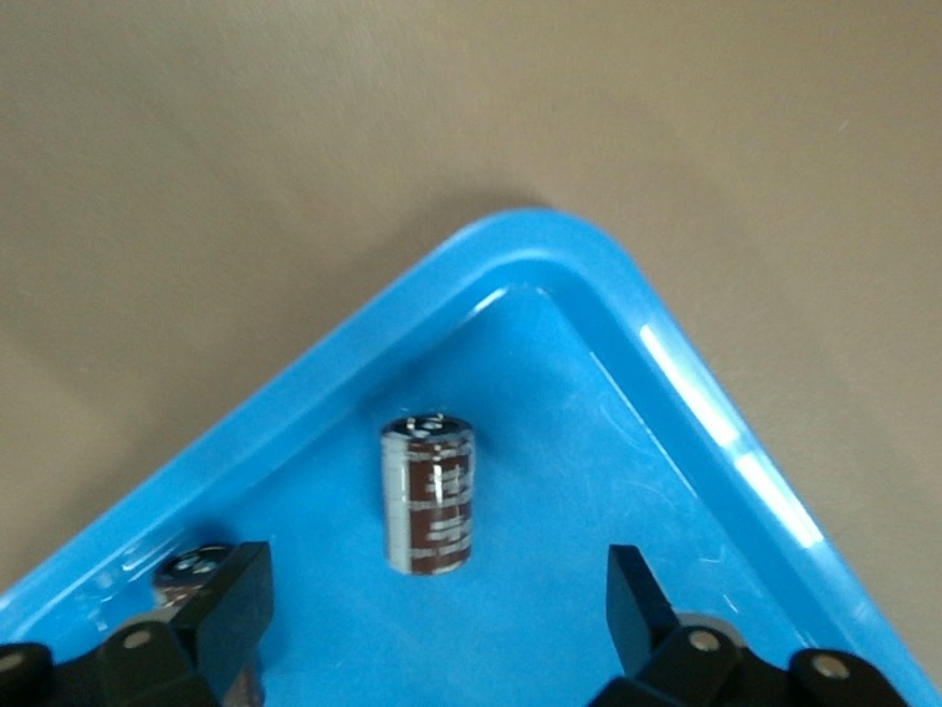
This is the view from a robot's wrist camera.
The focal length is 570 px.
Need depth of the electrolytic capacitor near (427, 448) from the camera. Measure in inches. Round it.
7 in
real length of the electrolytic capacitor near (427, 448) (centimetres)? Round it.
5 cm
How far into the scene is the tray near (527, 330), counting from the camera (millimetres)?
195 mm
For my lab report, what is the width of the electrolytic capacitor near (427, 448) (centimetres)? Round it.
3 cm
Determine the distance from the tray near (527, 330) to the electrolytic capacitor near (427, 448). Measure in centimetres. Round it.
5 cm
